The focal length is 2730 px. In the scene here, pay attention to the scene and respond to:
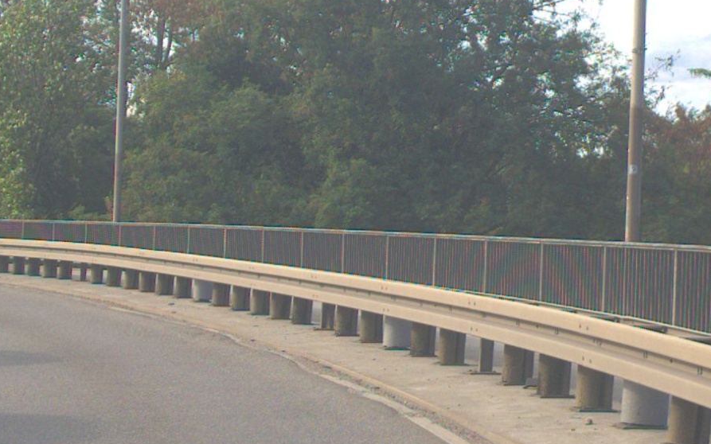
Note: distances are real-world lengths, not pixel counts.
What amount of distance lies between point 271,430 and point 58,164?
156 ft

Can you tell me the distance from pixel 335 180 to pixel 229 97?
12.1ft

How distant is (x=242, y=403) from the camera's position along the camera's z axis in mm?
19703

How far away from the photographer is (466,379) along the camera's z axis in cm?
2118

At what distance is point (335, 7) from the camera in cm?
5661

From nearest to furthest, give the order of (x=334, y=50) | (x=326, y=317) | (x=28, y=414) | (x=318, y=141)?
(x=28, y=414) < (x=326, y=317) < (x=334, y=50) < (x=318, y=141)

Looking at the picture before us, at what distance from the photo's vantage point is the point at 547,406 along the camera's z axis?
60.2 ft

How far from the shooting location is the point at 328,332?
28.7 meters

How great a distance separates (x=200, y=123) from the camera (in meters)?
64.0

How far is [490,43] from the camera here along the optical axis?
207ft

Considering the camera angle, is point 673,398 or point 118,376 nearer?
point 673,398

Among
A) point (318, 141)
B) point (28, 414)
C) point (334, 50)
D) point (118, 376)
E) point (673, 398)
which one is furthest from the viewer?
point (318, 141)

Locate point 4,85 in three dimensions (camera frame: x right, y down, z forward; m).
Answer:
(-8.38, -3.23, 65.15)

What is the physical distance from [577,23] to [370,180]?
314 inches

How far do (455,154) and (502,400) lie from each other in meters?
38.1

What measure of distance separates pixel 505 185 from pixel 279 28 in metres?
5.75

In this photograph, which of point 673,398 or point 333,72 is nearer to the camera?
point 673,398

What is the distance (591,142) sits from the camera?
5738 centimetres

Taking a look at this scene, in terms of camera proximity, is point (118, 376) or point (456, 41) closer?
point (118, 376)

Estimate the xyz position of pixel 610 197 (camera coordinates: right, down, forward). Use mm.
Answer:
(5524, -516, 59092)

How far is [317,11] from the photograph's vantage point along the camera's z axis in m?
57.2

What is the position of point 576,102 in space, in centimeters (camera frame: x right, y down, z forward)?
(467, -251, 5756)

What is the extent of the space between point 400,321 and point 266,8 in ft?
104
